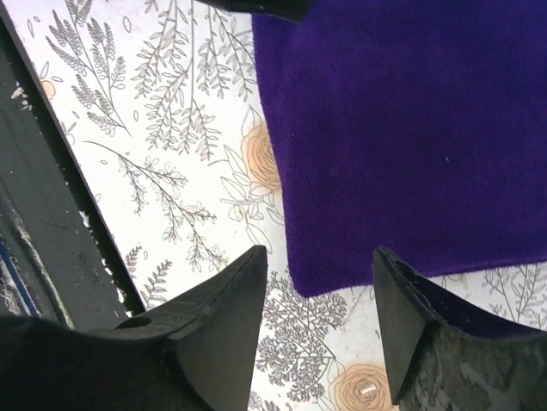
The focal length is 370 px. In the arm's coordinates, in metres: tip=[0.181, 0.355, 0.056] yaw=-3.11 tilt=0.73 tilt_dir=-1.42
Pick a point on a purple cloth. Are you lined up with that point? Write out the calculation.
Purple cloth: pixel (473, 114)
Going straight down, the gripper lands at: (329, 228)
Error right in the picture ≈ 0.069 m
Error up in the picture ≈ 0.057 m
Picture right, in the arm's axes = (cos(yaw), sin(yaw)) = (cos(-3.11), sin(-3.11)) = (-1.000, -0.032)
Picture up, in the arm's axes = (-sin(yaw), cos(yaw)) = (0.032, -1.000)
Move = error right × picture right + error up × picture up = 0.069 × (-1.000, -0.032) + 0.057 × (0.032, -1.000) = (-0.067, -0.059) m
Target = tip + move = (0.181, 0.355) + (-0.067, -0.059) = (0.114, 0.296) m
Distance to move = √((-0.067)² + (-0.059)²) = 0.089 m
Lined up (within 0.02 m)? 0.089 ≥ 0.02, so no
